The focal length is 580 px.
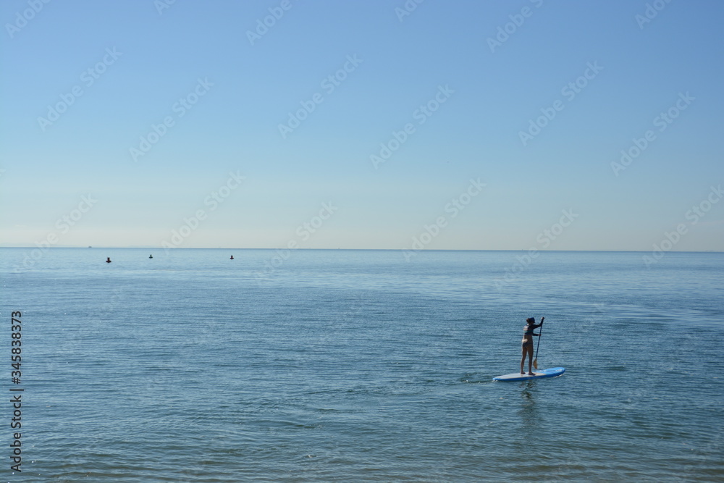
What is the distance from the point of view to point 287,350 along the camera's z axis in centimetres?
3503

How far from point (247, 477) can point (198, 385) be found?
1080cm

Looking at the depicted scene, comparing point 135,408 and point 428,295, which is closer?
point 135,408

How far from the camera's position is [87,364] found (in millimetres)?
30625

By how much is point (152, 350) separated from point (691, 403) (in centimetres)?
2813

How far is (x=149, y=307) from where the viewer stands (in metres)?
60.2

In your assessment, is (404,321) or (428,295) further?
(428,295)

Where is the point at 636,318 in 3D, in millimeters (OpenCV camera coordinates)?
(24003, 6786, 51156)

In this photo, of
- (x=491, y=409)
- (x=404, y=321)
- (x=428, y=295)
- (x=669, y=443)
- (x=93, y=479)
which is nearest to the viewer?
(x=93, y=479)

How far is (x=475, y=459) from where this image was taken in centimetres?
1759

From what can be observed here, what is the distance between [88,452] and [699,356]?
3183 centimetres

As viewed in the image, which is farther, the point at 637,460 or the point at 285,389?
the point at 285,389

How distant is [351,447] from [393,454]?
4.57 ft

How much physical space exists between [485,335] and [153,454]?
27.6m

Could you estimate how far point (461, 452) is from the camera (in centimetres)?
1812

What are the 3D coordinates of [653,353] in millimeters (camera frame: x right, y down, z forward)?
(17137, 6599, 34344)

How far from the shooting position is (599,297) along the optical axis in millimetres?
73375

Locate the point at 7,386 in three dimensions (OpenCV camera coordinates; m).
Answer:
(-15.80, 6.45, 26.03)

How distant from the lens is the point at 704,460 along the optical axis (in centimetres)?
1762

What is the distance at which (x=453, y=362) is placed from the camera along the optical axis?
31.4m

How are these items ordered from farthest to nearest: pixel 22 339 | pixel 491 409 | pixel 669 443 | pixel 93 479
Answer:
pixel 22 339, pixel 491 409, pixel 669 443, pixel 93 479

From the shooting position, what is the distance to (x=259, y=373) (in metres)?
28.6

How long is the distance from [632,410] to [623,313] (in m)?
35.3
